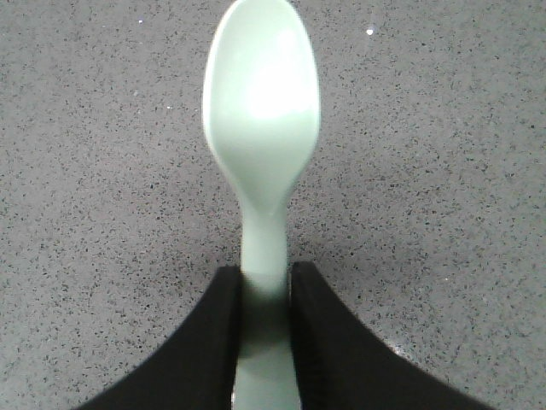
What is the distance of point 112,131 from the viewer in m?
0.374

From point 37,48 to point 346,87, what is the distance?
0.290m

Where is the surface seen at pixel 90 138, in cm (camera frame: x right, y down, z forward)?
(-15.2, -4.2, 37.3)

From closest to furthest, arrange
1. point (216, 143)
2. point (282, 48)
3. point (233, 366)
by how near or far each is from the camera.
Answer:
point (233, 366) < point (216, 143) < point (282, 48)

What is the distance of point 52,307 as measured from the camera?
1.106 feet

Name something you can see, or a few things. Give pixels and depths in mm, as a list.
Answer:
- spoon [264, 129]: 159 mm

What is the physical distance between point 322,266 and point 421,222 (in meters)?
0.087

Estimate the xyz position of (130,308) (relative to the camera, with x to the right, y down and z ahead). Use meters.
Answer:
(-0.104, 0.096, 0.333)

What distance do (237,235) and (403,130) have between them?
16.5 centimetres

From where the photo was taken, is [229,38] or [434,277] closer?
[229,38]

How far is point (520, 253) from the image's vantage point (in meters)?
0.328

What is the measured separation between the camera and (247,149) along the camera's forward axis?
5.09 inches

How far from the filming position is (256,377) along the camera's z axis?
111 mm

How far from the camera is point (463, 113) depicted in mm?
361

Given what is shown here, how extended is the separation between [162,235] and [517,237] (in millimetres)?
281

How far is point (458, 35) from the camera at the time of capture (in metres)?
0.381

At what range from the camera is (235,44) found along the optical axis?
164mm

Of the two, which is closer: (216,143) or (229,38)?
(216,143)
